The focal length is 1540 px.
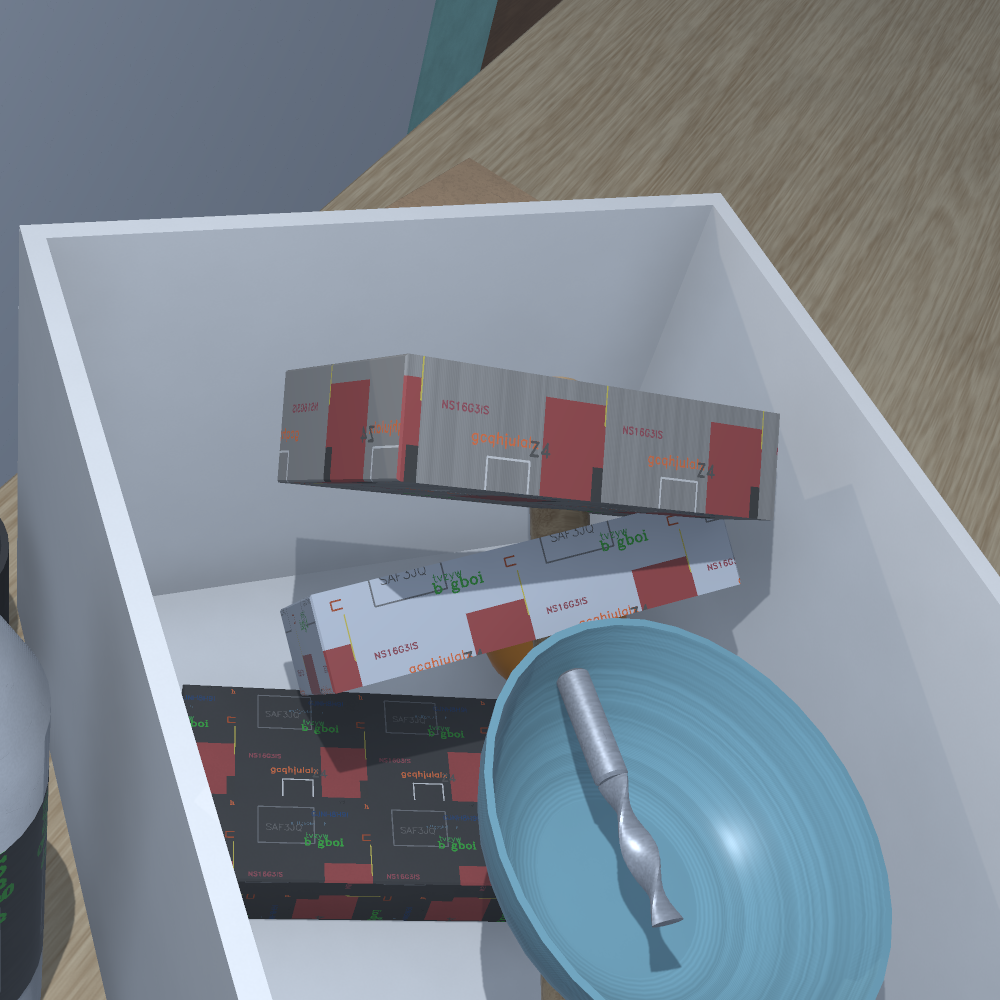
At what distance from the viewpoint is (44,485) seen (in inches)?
22.79

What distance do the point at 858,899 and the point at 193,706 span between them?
284 mm

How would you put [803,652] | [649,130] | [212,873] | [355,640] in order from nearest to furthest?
[212,873], [355,640], [803,652], [649,130]

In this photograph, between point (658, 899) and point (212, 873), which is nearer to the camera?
point (212, 873)

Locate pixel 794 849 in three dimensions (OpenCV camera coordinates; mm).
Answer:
(111, 132, 580)

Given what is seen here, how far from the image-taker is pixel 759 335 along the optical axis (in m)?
0.651

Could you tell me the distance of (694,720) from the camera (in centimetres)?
59.3

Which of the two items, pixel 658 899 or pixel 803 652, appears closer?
pixel 658 899

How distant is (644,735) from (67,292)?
27.6 centimetres

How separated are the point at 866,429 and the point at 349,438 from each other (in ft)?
0.672

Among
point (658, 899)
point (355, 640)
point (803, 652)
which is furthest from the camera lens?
point (803, 652)

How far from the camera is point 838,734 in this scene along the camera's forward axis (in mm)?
634

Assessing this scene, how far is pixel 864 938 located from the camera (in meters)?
0.544

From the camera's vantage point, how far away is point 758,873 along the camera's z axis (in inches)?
22.88

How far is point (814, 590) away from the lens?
63.7cm

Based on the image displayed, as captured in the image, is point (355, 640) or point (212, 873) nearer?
point (212, 873)

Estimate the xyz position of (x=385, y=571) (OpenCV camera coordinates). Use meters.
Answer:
(-0.058, 0.036, 0.773)

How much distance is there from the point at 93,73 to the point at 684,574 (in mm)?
830

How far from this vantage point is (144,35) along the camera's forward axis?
1.281 metres

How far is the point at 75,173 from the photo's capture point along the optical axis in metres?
1.287

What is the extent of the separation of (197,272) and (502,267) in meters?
0.132

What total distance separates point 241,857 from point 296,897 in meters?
0.029

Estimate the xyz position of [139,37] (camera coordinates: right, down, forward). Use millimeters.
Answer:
(-299, -384, 1276)
